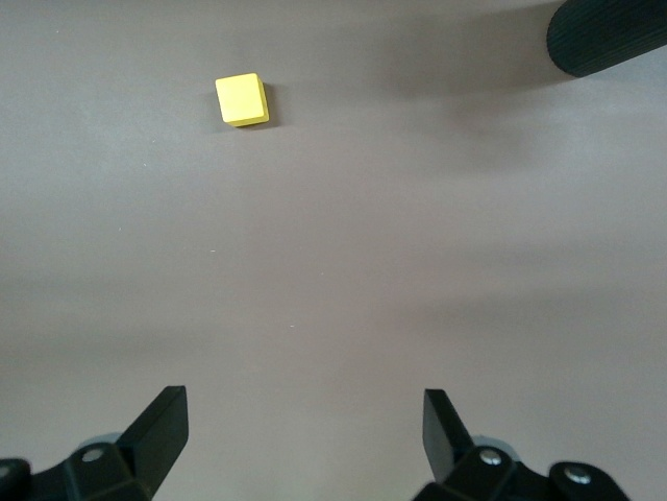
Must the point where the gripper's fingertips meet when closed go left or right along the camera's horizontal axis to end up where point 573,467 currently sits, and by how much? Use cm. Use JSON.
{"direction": "right", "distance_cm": 6.9}

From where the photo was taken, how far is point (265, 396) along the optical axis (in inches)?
23.58

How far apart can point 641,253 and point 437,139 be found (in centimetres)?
32.5

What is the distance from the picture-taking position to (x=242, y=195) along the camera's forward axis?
1.767 ft

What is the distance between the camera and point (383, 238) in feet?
1.80

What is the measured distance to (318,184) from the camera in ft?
1.75

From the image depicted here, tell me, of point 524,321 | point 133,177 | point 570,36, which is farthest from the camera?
point 524,321

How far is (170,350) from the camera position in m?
0.58

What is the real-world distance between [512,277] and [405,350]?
0.18m

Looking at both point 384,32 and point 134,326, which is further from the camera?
point 134,326

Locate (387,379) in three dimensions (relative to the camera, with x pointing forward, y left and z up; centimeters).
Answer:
(59.1, -7.5, -18.6)

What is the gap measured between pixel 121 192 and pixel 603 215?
651 mm

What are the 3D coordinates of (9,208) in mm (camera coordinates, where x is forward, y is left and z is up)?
(545, 445, 60)

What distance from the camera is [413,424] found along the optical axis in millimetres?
606

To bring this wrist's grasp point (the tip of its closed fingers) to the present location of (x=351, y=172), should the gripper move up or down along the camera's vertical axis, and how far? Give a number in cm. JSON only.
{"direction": "up", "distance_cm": 16.4}

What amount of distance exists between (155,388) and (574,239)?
0.64 meters

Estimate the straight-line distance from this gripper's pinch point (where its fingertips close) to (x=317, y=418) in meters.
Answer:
0.48

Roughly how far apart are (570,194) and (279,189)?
15.26 inches

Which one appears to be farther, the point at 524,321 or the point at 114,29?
the point at 524,321

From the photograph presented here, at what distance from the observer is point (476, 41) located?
498 millimetres

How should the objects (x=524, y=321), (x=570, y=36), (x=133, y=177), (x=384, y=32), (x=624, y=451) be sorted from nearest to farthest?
(x=570, y=36) → (x=384, y=32) → (x=133, y=177) → (x=524, y=321) → (x=624, y=451)

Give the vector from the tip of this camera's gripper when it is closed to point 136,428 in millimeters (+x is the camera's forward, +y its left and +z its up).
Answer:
(-46, 48, 8)

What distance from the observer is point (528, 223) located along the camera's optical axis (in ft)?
1.78

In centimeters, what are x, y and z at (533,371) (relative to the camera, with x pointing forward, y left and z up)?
(58.5, -28.8, -17.3)

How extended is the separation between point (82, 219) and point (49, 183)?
0.207ft

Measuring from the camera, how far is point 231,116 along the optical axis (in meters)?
0.47

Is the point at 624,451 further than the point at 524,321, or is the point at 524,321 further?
the point at 624,451
